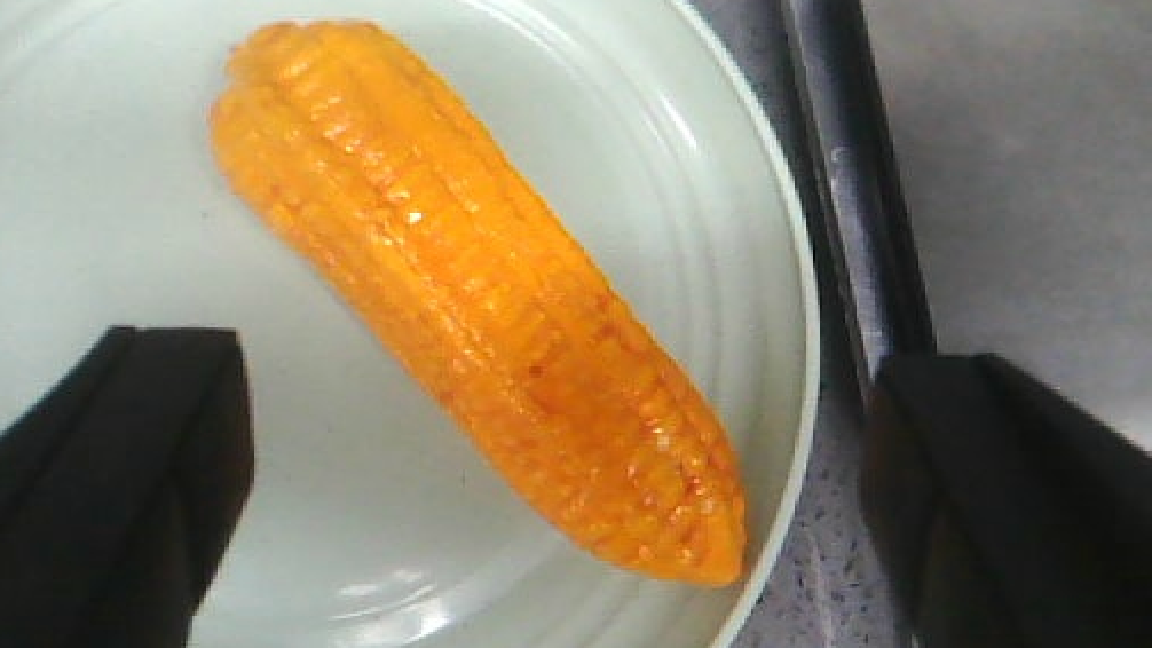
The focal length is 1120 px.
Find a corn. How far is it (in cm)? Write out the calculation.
Position in the image: (477, 294)
Edge pixels: (250, 39), (743, 569)
Size in pixels = √((743 − 250)² + (569 − 39)²) = 724 px
Real size ≈ 13.7 cm
Depth = focal length × real size / size in pixels = 1120 × 13.7 / 724 = 21.2 cm
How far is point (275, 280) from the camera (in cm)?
23.3
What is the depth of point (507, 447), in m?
0.204
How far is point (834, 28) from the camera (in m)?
0.271
